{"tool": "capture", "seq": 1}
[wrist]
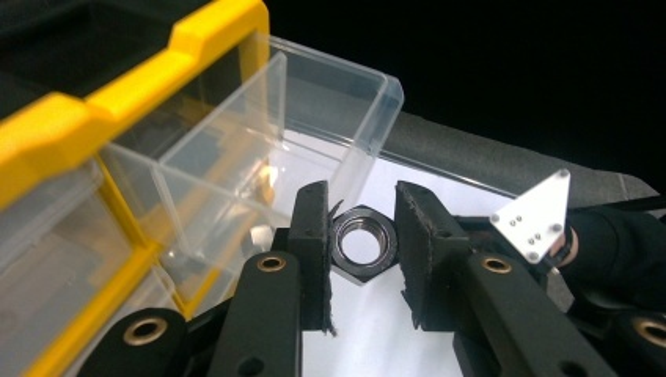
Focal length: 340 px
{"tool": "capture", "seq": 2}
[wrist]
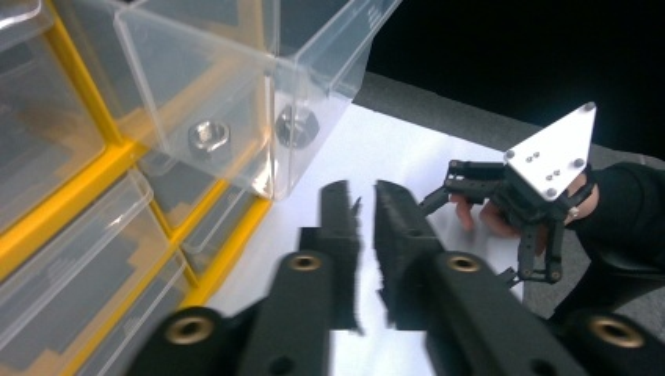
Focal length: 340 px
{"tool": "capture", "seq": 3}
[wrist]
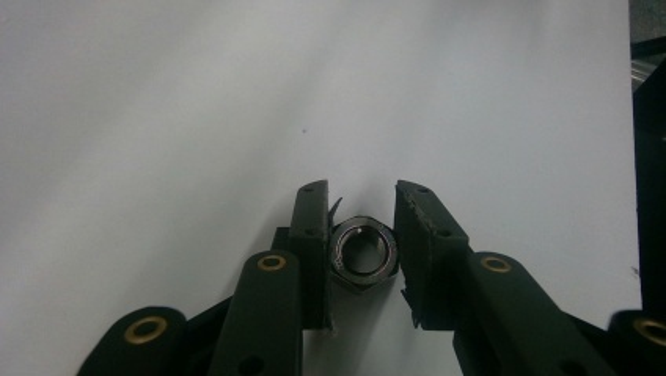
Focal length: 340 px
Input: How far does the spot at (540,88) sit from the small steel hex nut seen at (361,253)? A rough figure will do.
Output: 124 millimetres
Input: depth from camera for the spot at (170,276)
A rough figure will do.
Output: 104 millimetres
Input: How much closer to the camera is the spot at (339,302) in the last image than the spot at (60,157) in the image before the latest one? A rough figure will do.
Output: 48 millimetres
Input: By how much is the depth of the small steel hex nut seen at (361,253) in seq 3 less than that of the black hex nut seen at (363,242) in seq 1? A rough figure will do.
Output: 370 millimetres
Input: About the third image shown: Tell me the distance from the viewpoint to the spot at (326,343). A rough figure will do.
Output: 102 millimetres
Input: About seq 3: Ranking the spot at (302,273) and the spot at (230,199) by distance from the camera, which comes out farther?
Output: the spot at (230,199)
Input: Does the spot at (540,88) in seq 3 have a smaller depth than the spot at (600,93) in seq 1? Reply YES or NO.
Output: YES
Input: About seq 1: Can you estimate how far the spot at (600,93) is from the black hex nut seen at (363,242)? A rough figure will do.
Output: 1243 millimetres
